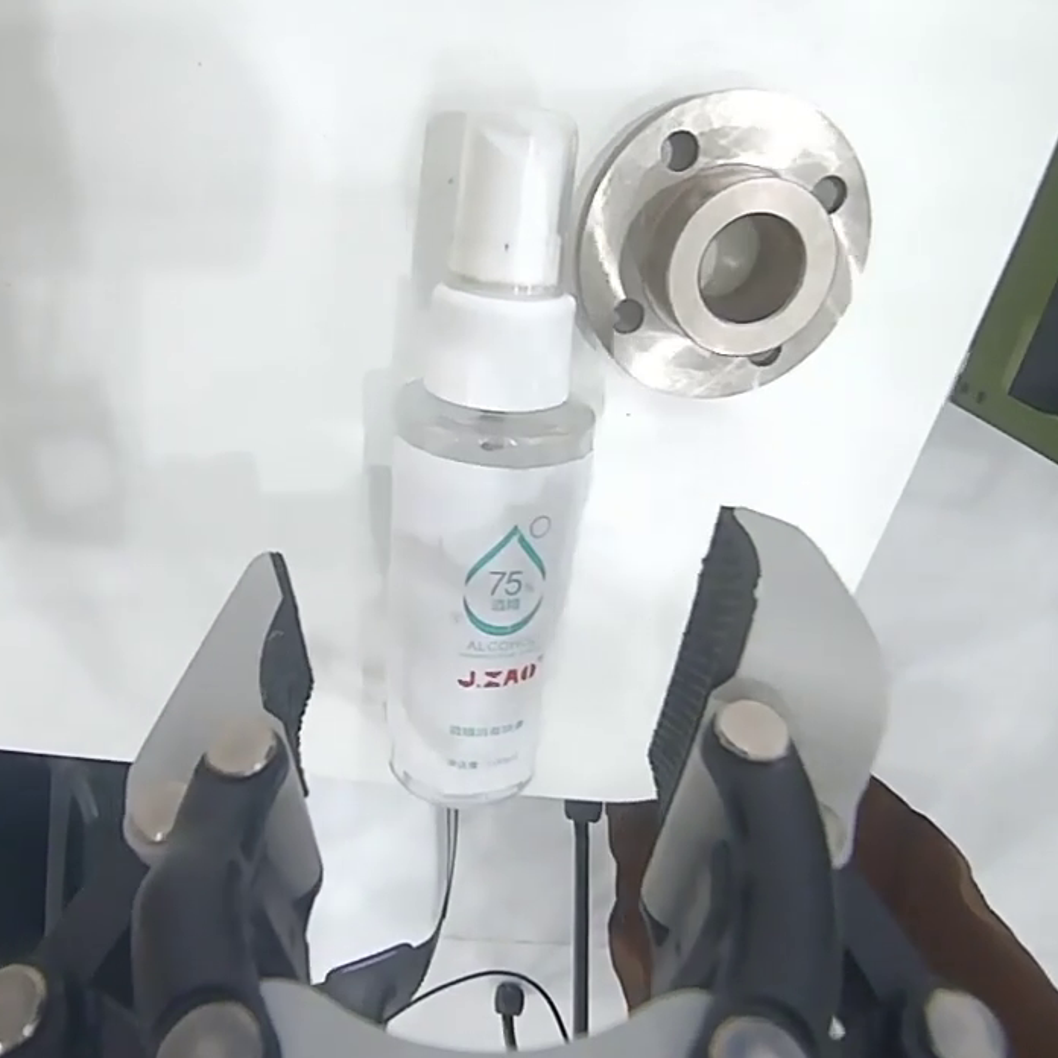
length the spray bottle at x=491, y=437 please
(a) 13.9 cm
(b) 38.4 cm
(c) 19.5 cm
(d) 27.4 cm
Answer: a
I need the width of the spray bottle at x=491, y=437.
(a) 2.1 cm
(b) 9.7 cm
(c) 5.8 cm
(d) 3.5 cm
Answer: d
For this image, determine the depth of the metal flange at x=721, y=253.
(a) 8.6 cm
(b) 13.2 cm
(c) 5.7 cm
Answer: b
